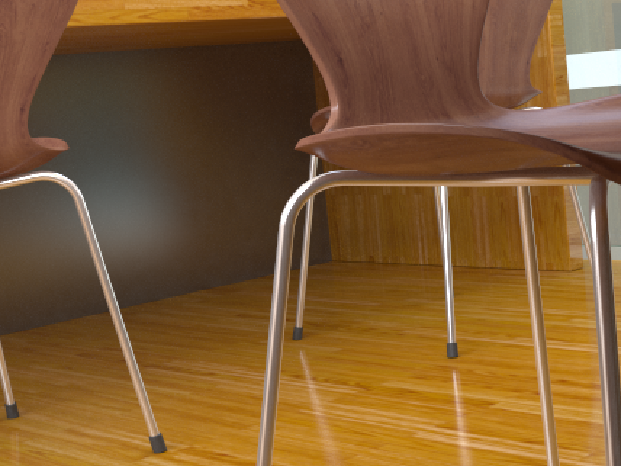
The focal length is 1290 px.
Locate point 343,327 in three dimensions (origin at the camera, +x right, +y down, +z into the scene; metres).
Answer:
(0.06, 0.17, 2.34)

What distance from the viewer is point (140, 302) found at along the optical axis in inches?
112

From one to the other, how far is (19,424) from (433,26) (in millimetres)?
995

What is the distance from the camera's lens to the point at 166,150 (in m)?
2.88

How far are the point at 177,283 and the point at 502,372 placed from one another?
120 centimetres

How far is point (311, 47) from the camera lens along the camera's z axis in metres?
1.03

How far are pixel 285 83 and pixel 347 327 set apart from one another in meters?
0.96

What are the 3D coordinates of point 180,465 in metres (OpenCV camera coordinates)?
(-0.16, 0.28, 1.56)

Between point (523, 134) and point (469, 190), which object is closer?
point (523, 134)

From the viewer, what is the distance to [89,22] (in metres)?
1.89

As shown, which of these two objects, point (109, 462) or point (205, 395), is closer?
point (109, 462)

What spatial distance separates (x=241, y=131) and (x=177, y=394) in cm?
120

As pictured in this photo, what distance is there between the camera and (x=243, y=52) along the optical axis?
9.93 feet

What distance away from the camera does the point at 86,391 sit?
2016 mm

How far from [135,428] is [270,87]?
1.48 m

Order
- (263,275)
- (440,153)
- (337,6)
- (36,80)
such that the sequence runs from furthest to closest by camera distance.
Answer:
(263,275) > (36,80) > (337,6) > (440,153)

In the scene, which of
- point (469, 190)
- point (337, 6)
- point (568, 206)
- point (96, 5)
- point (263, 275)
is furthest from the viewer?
point (263, 275)

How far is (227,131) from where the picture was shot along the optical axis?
300 centimetres

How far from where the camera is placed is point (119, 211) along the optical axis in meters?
2.80

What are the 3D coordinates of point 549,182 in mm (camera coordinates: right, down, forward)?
(183, -39, 983)

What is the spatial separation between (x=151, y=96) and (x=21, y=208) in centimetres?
41

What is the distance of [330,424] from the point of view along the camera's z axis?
1673mm

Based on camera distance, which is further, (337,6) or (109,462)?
(109,462)
